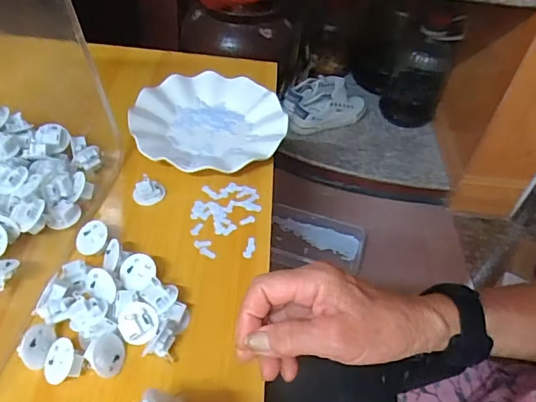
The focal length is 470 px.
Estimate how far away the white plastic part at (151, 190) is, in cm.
49.7
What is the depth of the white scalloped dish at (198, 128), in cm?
57.7
